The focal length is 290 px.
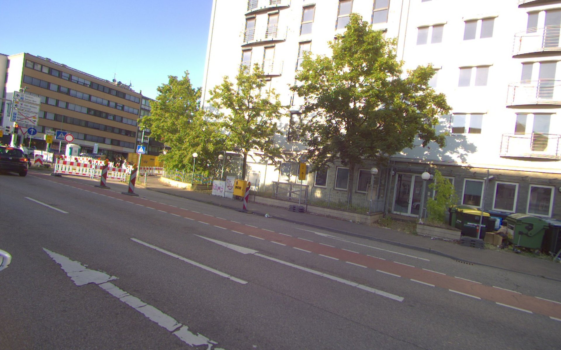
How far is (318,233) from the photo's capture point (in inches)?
426

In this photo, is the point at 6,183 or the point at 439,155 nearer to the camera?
the point at 6,183

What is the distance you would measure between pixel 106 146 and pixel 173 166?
53918mm

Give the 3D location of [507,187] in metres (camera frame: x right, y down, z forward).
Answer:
(12.77, 0.26, 16.28)

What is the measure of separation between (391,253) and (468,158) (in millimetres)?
12033

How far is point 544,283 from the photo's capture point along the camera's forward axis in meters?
7.52

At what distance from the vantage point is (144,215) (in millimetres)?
8983

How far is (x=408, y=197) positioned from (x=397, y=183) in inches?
44.4

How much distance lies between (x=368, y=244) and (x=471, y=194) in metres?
11.1

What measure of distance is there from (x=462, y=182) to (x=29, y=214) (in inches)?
778

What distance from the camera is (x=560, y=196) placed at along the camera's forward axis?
1511cm

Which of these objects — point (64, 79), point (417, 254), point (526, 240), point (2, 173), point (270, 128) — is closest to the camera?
point (417, 254)

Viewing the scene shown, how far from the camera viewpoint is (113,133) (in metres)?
69.2

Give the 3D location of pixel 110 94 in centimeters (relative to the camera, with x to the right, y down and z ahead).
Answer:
(-4151, -2069, 6993)

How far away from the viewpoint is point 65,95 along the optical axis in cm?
5995

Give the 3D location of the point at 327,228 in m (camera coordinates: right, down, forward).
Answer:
(1.91, 1.86, 12.10)

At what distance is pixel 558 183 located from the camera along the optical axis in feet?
49.7

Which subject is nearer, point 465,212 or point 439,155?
point 465,212

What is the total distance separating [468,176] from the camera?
17.1m

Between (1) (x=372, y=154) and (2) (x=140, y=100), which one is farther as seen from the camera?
(2) (x=140, y=100)

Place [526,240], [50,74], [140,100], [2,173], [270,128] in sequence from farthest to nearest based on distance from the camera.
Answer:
[140,100]
[50,74]
[270,128]
[2,173]
[526,240]

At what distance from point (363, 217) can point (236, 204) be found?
7005 millimetres

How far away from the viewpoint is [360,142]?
1344cm
